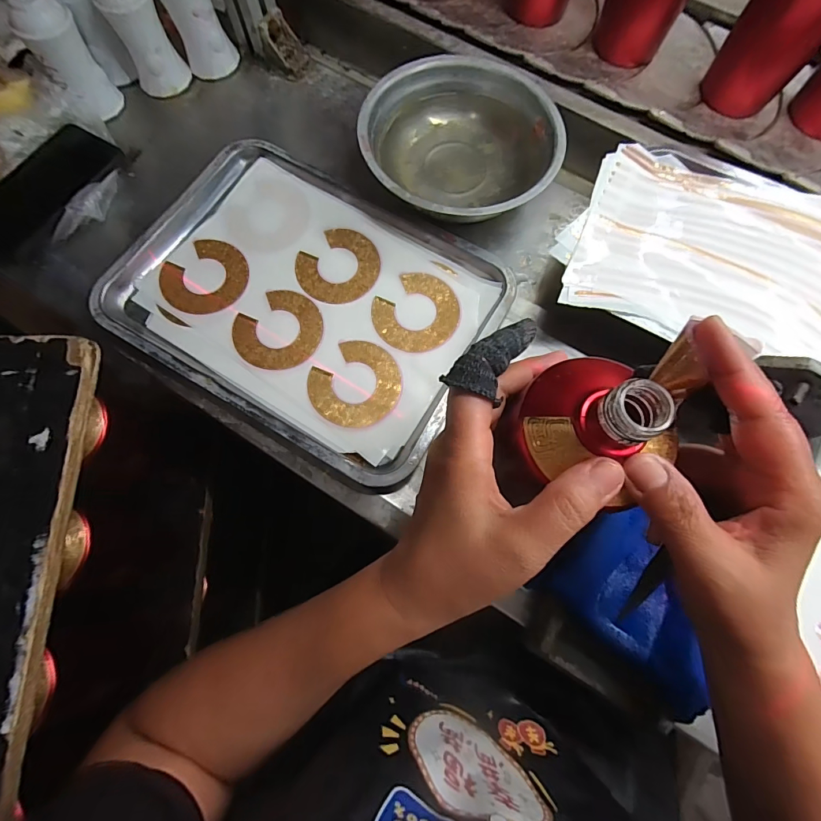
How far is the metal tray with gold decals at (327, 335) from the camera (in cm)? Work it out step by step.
Opposite edges: (128, 249), (435, 432)
Physical span ~ 34.3 cm
Apparent span = sqrt((435 - 128)**2 + (432 - 249)**2) = 357 px
Focal length ~ 410 px
Depth = focal length * physical span / apparent span = 410 * 34.3 / 357 = 39.4 cm
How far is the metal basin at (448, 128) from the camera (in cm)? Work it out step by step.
Opposite edges: (356, 138), (567, 138)
Physical span ~ 21.5 cm
Apparent span = 567 - 356 = 211 px
Depth = focal length * physical span / apparent span = 410 * 21.5 / 211 = 41.8 cm
